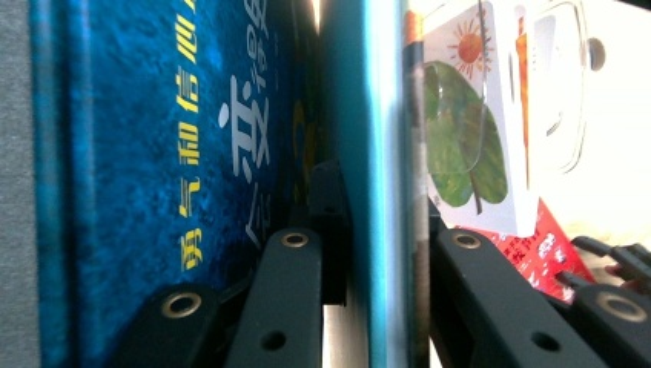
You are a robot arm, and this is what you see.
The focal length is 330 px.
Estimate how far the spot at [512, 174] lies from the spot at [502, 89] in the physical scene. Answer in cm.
around 6.3 cm
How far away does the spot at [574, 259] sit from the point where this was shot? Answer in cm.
around 45.6 cm
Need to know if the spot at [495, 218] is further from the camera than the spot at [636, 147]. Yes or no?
no
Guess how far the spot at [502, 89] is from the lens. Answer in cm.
around 24.1 cm
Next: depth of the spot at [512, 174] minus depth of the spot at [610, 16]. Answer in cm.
around -24.1 cm
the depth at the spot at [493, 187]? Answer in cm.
around 26.5 cm
